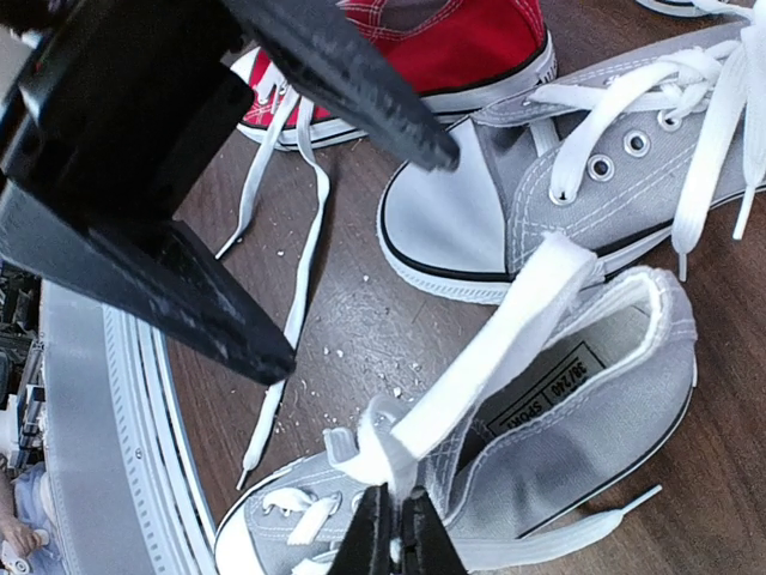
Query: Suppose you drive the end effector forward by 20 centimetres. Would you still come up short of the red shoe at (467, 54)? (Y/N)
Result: N.
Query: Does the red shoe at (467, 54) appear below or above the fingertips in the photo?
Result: Above.
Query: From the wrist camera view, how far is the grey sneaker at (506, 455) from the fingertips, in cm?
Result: 4.3
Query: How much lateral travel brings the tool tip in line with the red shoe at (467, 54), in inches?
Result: right by 1.3
